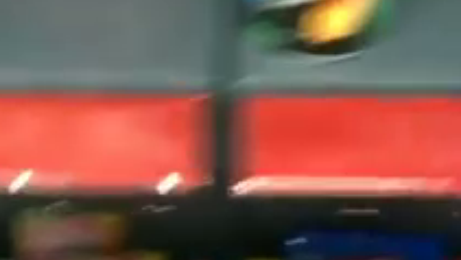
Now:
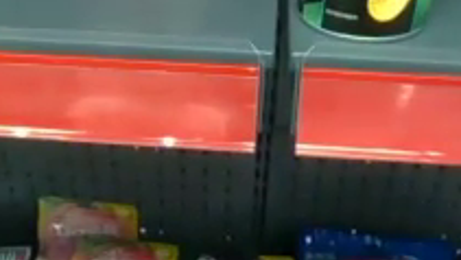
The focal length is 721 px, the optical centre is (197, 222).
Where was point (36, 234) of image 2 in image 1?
[14, 251]
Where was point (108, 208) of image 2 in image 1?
[92, 216]
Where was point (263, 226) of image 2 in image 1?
[250, 228]
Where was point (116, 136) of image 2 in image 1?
[61, 176]
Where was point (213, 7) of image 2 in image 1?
[160, 30]
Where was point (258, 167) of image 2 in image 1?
hidden
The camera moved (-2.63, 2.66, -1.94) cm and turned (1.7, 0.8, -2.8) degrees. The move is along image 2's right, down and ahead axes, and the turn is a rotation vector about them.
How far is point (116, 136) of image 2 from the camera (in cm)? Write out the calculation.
Match in image 1: (61, 176)
Lens distortion: small
Without the rotation = (61, 176) rotated by (-1.7, -0.8, 2.8) degrees = (53, 191)
Disparity in x = 53 - 116 = -63 px
Pixels from centre = 53 - 197 = -144 px
Depth = (focal length × move right - pixels from centre × move ahead) / disparity = (721 × (-2.63) - (-144) × (-1.94)) / (-63) = (-1896.23 - 279.36) / (-63) = -2175.59 / (-63) = 34.5 cm
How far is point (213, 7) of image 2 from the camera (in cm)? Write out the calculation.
Match in image 1: (160, 30)
Lens distortion: small
Without the rotation = (160, 30) rotated by (-1.7, -0.8, 2.8) degrees = (159, 51)
Disparity in x = 159 - 213 = -54 px
Pixels from centre = 159 - 197 = -38 px
Depth = (focal length × move right - pixels from centre × move ahead) / disparity = (721 × (-2.63) - (-38) × (-1.94)) / (-54) = (-1896.23 - 73.72) / (-54) = -1969.95 / (-54) = 36.5 cm
